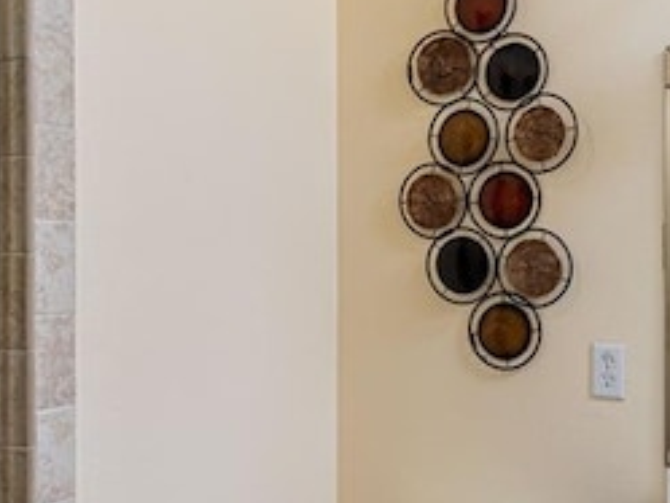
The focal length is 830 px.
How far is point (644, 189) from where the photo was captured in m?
1.64

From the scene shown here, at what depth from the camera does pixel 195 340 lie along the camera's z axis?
1.68 meters

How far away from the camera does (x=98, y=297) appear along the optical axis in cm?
149

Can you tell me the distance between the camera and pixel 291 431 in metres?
1.94

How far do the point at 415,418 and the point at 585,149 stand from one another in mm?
741

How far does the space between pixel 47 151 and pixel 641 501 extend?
1279 mm

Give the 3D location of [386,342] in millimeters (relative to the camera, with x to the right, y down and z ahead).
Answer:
(131, 215, 1995)

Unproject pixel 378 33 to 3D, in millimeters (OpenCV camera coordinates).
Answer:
(110, -522, 1993)

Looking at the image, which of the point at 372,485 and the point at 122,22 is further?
the point at 372,485

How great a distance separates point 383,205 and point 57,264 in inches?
31.5

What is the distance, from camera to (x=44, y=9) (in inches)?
54.3

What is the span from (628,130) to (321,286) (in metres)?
0.80

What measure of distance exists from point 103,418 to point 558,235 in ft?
3.06

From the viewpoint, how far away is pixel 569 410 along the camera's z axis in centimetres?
174

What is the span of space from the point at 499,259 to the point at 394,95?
47 centimetres

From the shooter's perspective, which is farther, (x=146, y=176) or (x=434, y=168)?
(x=434, y=168)

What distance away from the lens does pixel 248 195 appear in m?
1.80

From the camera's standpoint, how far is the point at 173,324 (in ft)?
5.34

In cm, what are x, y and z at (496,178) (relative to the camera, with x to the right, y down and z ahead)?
(36, -16, 181)

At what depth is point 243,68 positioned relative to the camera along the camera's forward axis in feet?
5.85
